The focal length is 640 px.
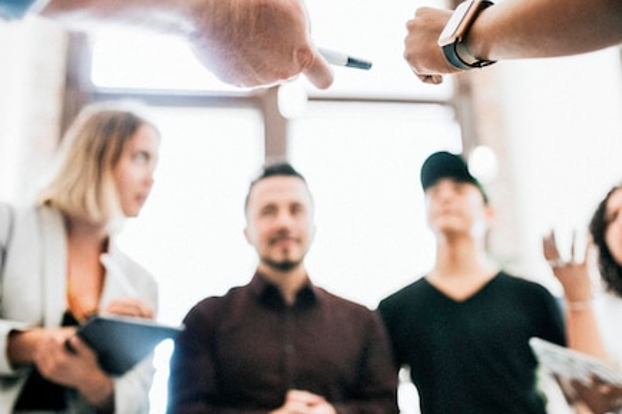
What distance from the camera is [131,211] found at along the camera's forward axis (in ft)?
6.37

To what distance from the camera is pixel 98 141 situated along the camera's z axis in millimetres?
1904

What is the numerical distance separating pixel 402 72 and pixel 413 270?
4.46 ft

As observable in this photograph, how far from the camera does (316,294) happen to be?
206cm

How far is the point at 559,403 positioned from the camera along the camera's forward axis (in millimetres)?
3261

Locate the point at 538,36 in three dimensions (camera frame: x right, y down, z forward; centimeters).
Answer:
(34, -26, 93)

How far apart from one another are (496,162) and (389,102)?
0.80 m

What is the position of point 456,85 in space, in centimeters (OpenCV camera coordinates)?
(99, -83, 425)

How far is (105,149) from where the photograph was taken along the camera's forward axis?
1894 millimetres

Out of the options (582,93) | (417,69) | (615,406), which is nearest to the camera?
(417,69)

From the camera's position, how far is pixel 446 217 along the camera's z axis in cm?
230

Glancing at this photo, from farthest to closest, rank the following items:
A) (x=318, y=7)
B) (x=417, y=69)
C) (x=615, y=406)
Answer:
(x=318, y=7)
(x=615, y=406)
(x=417, y=69)

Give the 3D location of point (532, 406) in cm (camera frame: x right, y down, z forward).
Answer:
(67, 60, 189)

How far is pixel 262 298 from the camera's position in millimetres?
2019

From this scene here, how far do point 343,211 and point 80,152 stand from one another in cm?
217

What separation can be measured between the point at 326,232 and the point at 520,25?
2893mm

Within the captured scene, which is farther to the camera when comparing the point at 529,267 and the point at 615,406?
the point at 529,267

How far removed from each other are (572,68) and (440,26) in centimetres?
268

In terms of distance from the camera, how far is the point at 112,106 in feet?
6.75

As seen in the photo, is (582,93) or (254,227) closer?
(254,227)

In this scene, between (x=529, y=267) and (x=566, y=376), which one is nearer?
(x=566, y=376)

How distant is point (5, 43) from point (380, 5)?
2414 mm

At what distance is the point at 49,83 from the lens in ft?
12.6
